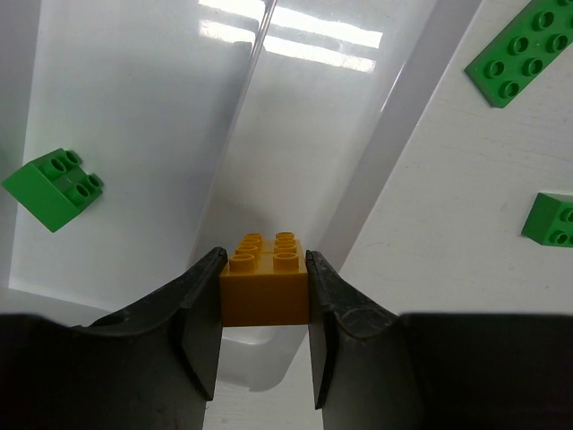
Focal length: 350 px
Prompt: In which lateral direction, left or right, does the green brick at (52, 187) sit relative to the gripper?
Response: left

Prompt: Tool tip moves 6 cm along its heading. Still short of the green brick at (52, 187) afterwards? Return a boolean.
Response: false

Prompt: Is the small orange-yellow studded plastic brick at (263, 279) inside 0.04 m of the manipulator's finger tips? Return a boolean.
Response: true

